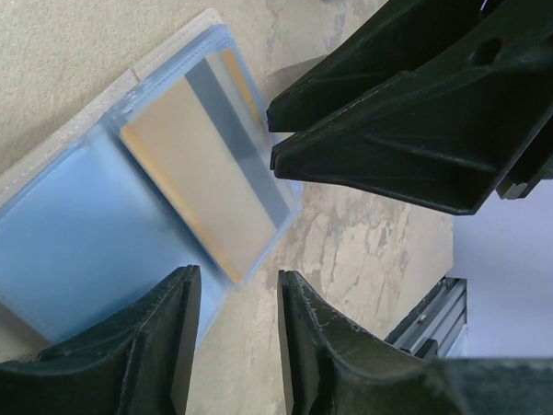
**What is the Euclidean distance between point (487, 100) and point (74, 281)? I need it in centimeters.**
15

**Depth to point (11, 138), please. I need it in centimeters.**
12

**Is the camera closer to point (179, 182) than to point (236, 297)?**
yes

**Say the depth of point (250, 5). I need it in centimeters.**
21

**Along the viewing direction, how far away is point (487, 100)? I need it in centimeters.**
14

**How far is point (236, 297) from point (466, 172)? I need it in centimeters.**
12

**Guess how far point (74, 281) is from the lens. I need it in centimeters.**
12

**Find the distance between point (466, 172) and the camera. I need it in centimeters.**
16

